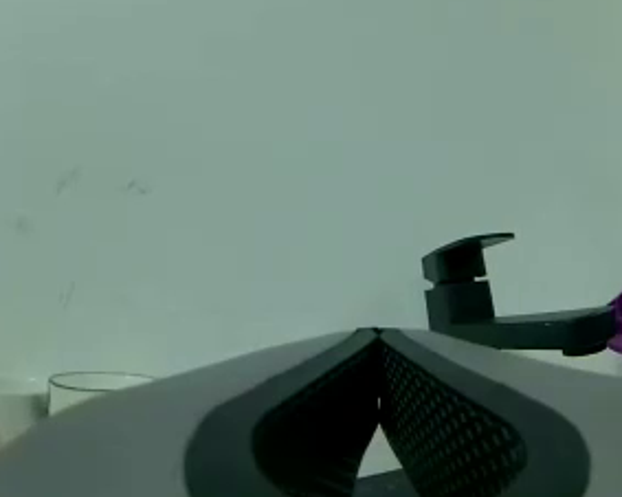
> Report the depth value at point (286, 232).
~0.308 metres
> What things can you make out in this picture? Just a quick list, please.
Gripper fingers, a dark faucet, a white dark-rimmed container, a purple object, a pale wall
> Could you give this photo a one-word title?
Faucet
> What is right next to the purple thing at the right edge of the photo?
The end of the dark faucet's spout is right next to the purple thing.
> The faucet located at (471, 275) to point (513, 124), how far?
~0.276 metres
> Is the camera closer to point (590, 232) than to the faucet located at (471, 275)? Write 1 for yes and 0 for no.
0
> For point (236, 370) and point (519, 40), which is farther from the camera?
point (519, 40)
